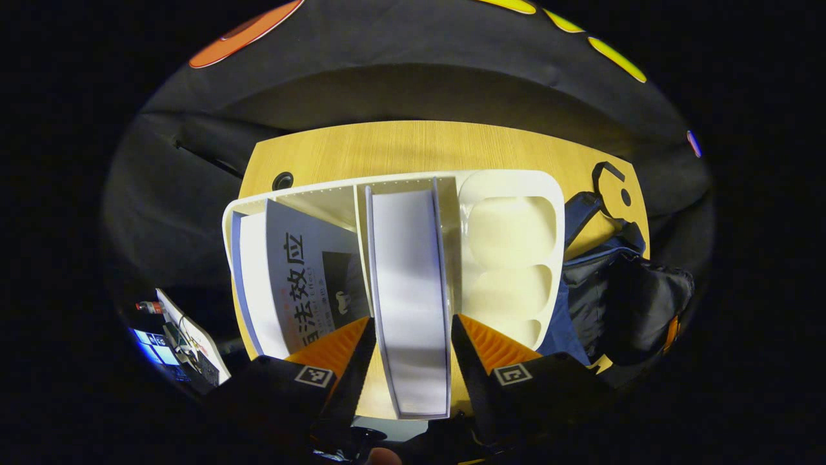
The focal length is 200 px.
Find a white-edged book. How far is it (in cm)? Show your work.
Position in the image: (410, 290)
Endpoints: (373, 306), (447, 300)
Size in the image = √((447 - 373)² + (306 - 300)²) = 74 px
Physical size ≈ 4.4 cm
Depth = focal length × physical size / size in the image = 200 × 4.4 / 74 = 11.9 cm
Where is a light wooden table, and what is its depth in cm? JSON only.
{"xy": [387, 145], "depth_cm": 34.9}
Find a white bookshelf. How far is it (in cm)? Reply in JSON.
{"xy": [509, 186], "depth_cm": 14.6}
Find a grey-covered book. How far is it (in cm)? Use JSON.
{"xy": [310, 271], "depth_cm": 13.2}
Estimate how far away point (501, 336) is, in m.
0.103
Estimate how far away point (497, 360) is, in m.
0.077
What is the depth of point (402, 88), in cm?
25.4
